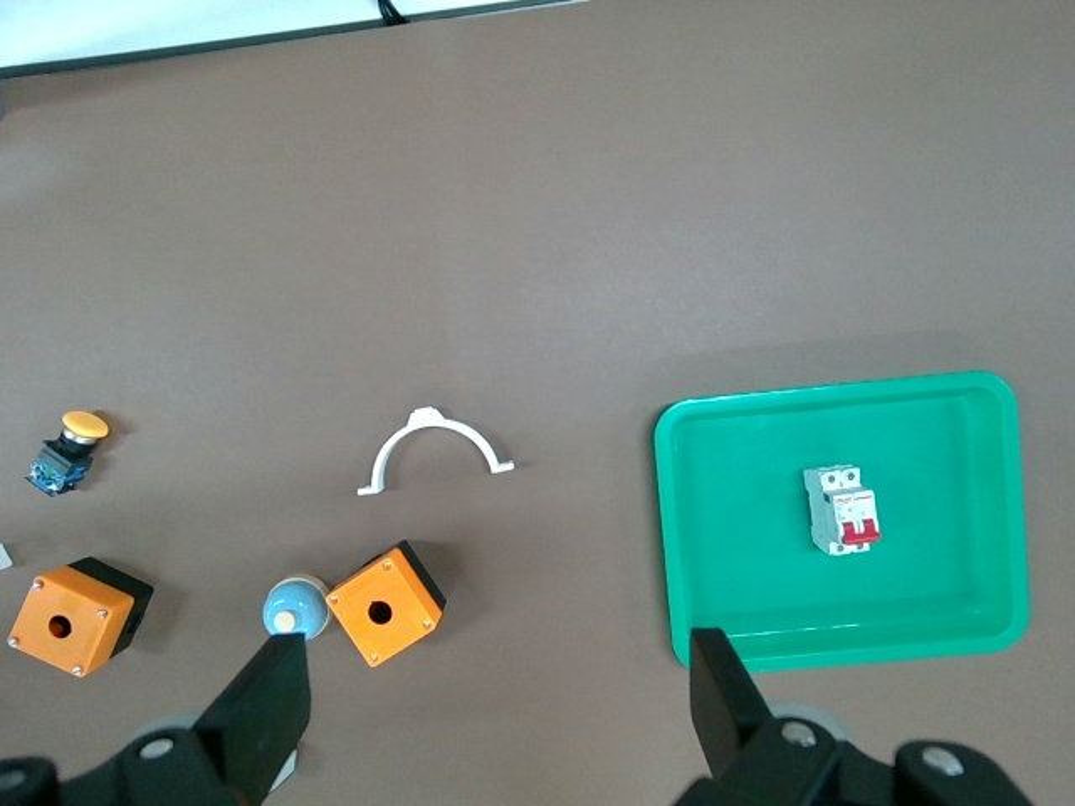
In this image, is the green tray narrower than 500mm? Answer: yep
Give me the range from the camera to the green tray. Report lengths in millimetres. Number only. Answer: 626
